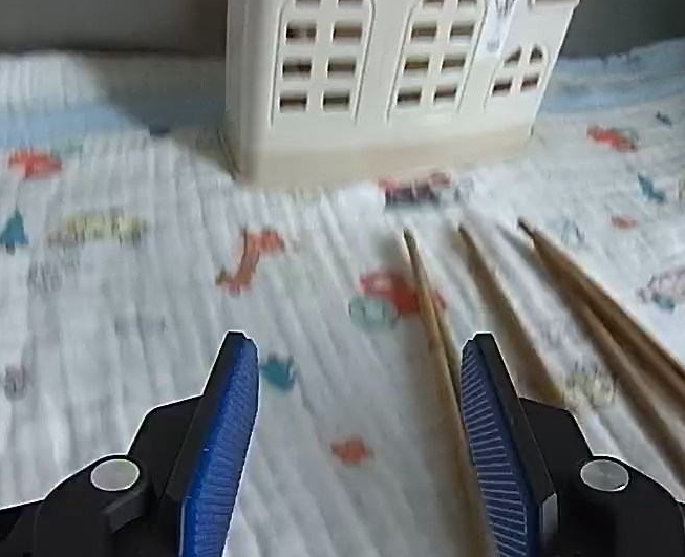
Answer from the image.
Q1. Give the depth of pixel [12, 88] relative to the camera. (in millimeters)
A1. 341 millimeters

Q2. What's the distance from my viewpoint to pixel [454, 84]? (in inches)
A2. 12.9 inches

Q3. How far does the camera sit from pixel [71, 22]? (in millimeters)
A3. 357 millimeters

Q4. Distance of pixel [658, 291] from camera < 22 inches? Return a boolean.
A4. true

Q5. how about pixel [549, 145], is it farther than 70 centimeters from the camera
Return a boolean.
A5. false

